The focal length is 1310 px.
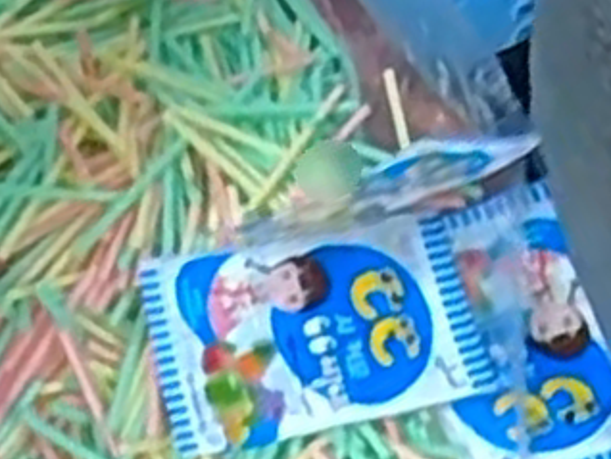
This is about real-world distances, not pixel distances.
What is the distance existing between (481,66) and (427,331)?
9.5 cm

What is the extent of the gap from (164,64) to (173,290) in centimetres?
9.1

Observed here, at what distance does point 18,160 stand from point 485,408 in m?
0.182

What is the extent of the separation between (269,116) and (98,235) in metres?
0.076

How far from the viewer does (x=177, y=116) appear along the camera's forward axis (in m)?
0.462

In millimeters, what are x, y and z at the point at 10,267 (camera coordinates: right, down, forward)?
(-98, 13, 440)

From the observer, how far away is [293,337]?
0.434m

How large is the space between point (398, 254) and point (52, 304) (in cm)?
11.7

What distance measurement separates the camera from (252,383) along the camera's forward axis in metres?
0.425

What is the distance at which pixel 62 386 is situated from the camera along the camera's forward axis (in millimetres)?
434

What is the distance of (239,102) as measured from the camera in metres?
0.472

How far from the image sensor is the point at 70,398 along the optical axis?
0.426 meters

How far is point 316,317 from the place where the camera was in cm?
43.7

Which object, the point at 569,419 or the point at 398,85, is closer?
the point at 569,419

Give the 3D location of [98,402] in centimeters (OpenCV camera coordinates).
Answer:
(-6.6, 5.5, 42.3)

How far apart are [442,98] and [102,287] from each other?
0.145m

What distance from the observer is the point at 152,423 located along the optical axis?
423 mm

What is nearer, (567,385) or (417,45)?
(567,385)

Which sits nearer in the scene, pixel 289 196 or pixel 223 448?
pixel 223 448

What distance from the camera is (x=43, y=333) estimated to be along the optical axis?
17.08 inches

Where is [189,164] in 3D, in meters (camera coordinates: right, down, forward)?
(-0.041, -0.023, 0.463)
